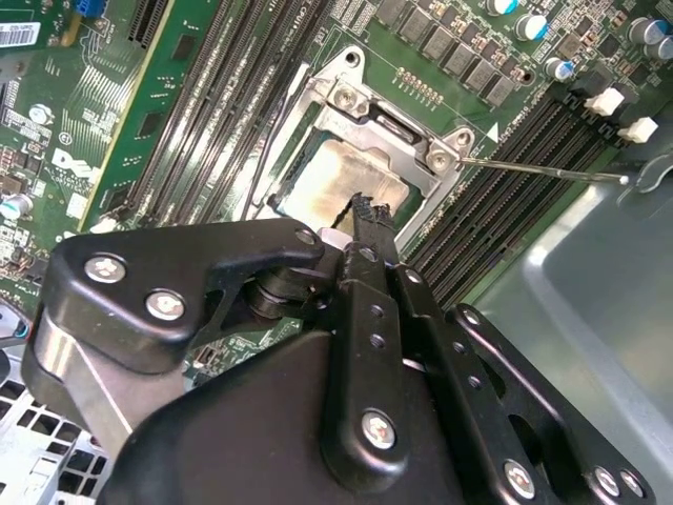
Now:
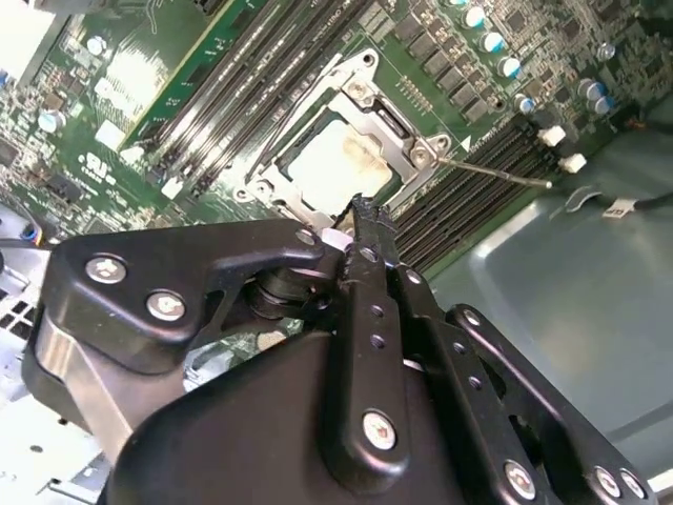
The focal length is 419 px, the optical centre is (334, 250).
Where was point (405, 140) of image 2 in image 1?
[416, 145]
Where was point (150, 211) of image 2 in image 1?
hidden
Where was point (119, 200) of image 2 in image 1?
hidden
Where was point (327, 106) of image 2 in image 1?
[314, 126]
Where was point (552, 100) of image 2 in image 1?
[596, 56]
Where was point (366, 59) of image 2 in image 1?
[349, 59]
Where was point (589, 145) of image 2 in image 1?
[654, 102]
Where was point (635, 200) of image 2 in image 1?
out of view
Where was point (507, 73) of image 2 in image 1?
[531, 35]
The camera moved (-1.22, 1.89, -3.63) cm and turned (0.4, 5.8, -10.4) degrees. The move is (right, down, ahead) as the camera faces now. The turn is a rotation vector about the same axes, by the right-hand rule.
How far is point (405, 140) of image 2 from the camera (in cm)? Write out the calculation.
Match in image 1: (416, 145)
Lens distortion: small
With the camera's turn undone = (416, 145) rotated by (-0.4, -5.8, 10.4) degrees = (390, 162)
Disparity in y = 162 − 140 = 22 px
Pixels from centre = 162 − 250 = -88 px
Depth = (focal length × move down − pixels from centre × move ahead) / disparity = (419 × 1.89 − (-88) × (-3.63)) / 22 = (791.91 − 319.44) / 22 = 472.47 / 22 = 21.5 cm
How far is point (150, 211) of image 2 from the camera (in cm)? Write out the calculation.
Match in image 1: hidden, so can't triangulate
Depth by eye ≈ 23.0 cm
